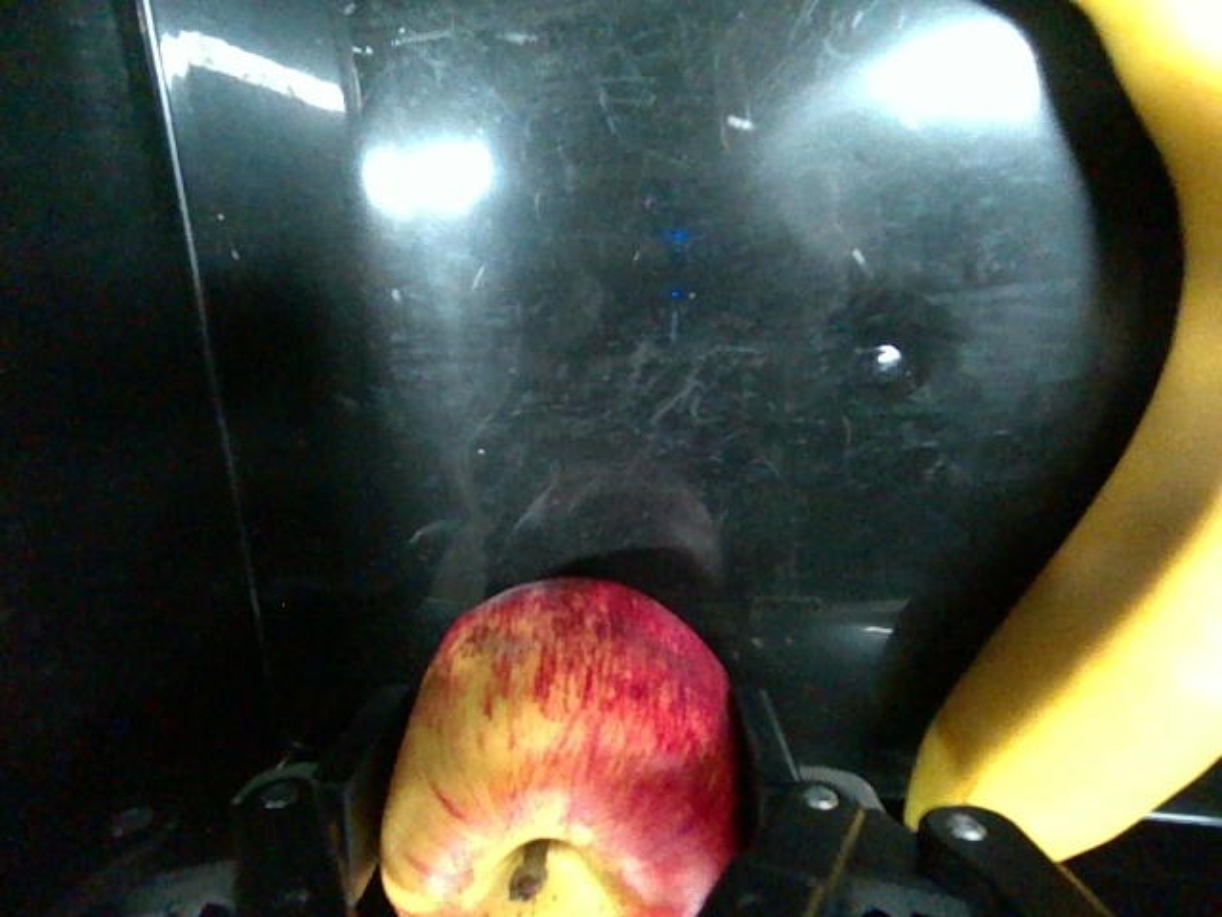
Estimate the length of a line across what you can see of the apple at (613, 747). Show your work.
Real span ~ 5.8 cm
Endpoints: (401, 747), (736, 747)
Span in the image = 736 - 401 = 335 px
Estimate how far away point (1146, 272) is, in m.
0.138
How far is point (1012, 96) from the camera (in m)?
0.132
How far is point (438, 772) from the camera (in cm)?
11.9
